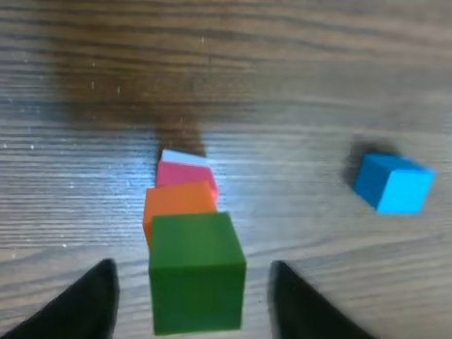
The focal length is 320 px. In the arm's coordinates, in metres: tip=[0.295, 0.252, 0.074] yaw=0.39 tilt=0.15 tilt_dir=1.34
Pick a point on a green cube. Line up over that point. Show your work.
Green cube: at (197, 275)
Spot straight below the gripper: (194, 274)
Error right in the image ≈ 0.000 m
Error up in the image ≈ 0.009 m
Image right, in the arm's axes = (cos(yaw), sin(yaw)) = (cos(0.39), sin(0.39)) = (0.925, 0.380)
Image up, in the arm's axes = (-sin(yaw), cos(yaw)) = (-0.380, 0.925)
Move = error right × image right + error up × image up = 0.000 × (0.925, 0.380) + 0.009 × (-0.380, 0.925) = (-0.003, 0.008) m
New position = tip + move = (0.295, 0.252) + (-0.003, 0.008) = (0.292, 0.260) m
Length of the move = √((-0.003)² + 0.008²) = 0.009 m
Lined up to begin with (within 0.02 m)? 0.009 < 0.02, so yes
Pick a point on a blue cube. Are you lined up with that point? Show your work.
Blue cube: at (394, 183)
Spot straight below the gripper: (194, 274)
Error right in the image ≈ 0.114 m
Error up in the image ≈ 0.002 m
Image right, in the arm's axes = (cos(yaw), sin(yaw)) = (cos(0.39), sin(0.39)) = (0.925, 0.380)
Image up, in the arm's axes = (-sin(yaw), cos(yaw)) = (-0.380, 0.925)
Move = error right × image right + error up × image up = 0.114 × (0.925, 0.380) + 0.002 × (-0.380, 0.925) = (0.105, 0.045) m
New position = tip + move = (0.295, 0.252) + (0.105, 0.045) = (0.400, 0.297) m
Length of the move = √(0.105² + 0.045²) = 0.114 m
Lined up (within 0.02 m)? 0.114 ≥ 0.02, so no
